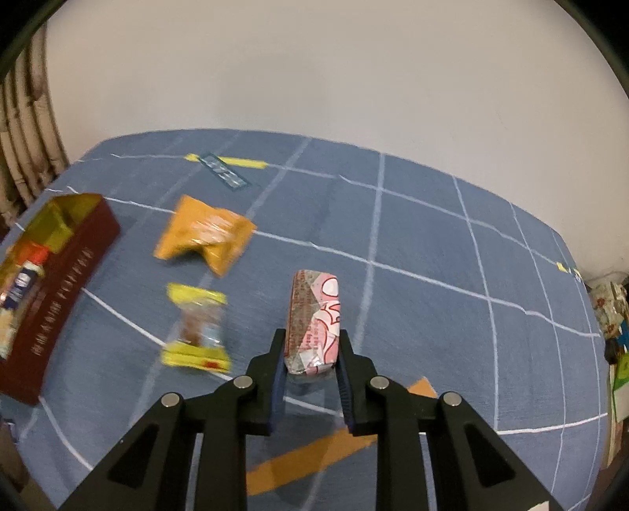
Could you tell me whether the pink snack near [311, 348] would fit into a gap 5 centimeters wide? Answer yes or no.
yes
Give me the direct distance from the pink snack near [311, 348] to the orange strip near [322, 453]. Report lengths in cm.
7.4 centimeters
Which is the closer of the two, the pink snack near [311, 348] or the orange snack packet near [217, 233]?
the pink snack
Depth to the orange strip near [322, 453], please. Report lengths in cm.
11.0 centimeters
